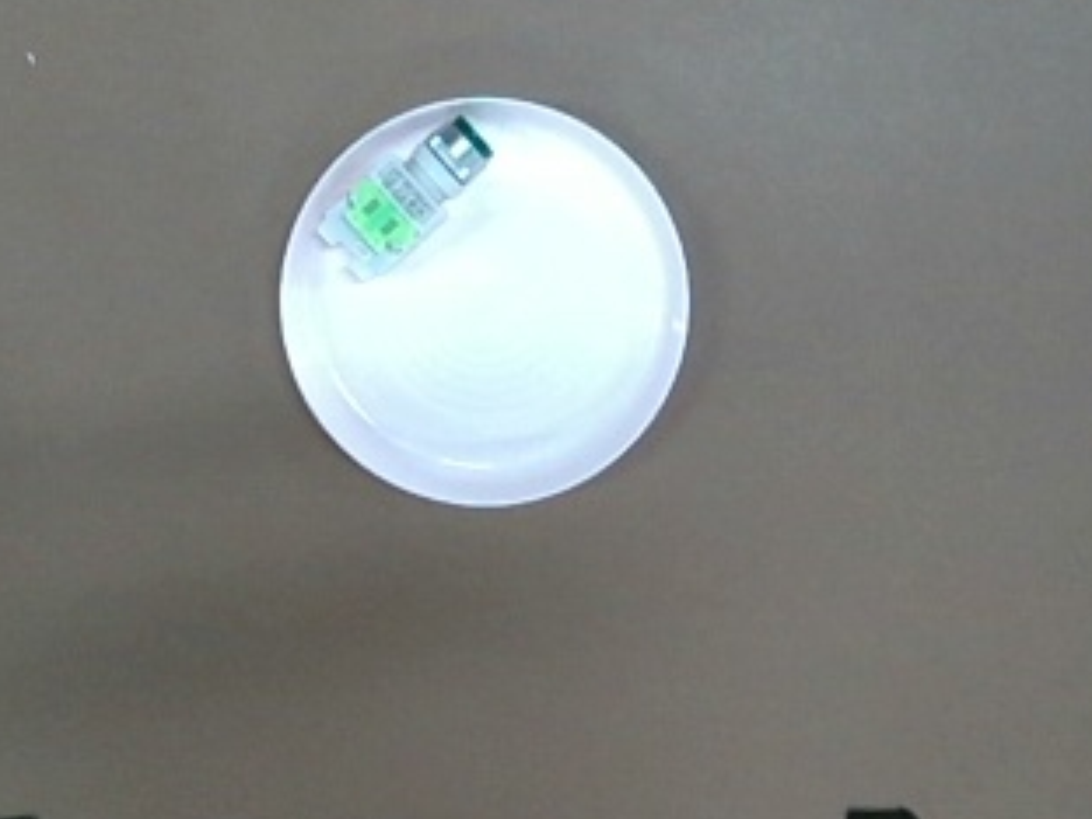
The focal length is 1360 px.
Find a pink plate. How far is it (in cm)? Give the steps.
Location: (495, 372)
Edges: (339, 157), (629, 447)
Size in the image = sqrt((629 - 339)^2 + (447 - 157)^2) = 410 px
Real size: about 18.5 cm
Depth = focal length * real size / size in the image = 1360 * 18.5 / 410 = 61.4 cm
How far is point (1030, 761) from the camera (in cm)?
64.4
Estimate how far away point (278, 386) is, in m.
0.634
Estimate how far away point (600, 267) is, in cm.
62.1
